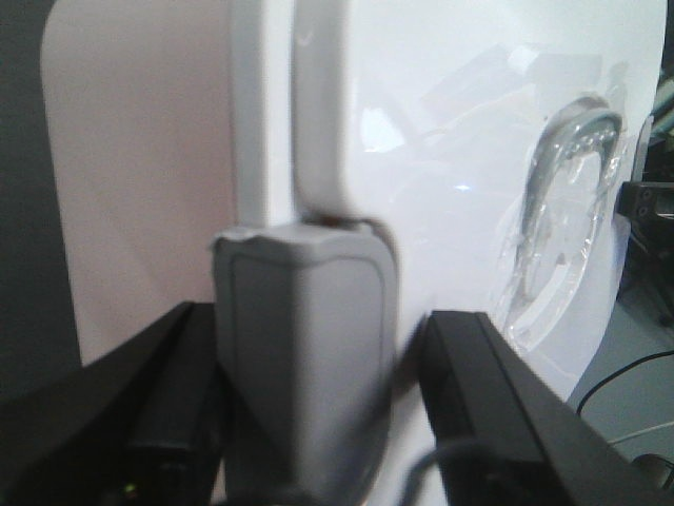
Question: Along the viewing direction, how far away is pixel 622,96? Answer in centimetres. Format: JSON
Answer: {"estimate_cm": 23.2}

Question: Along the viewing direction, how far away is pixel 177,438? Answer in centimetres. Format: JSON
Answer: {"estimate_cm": 7.4}

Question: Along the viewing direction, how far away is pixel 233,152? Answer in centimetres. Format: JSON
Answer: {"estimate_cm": 8.8}

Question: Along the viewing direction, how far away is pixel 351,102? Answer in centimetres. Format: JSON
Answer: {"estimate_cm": 8.4}

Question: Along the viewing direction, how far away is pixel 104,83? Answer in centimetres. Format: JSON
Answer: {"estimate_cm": 10.8}

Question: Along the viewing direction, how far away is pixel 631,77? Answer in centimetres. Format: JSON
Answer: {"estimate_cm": 23.5}

